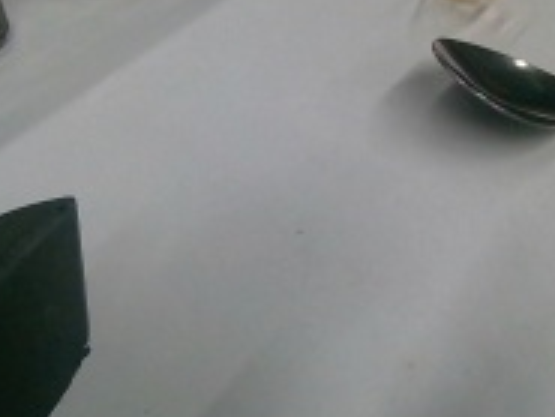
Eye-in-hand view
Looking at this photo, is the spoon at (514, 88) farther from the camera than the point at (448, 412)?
yes

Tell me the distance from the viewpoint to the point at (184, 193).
16.1 centimetres

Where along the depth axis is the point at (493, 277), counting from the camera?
14.9 centimetres

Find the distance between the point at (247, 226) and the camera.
15.6 centimetres

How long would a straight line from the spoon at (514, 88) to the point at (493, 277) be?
5.4 centimetres

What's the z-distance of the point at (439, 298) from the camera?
14.6 centimetres

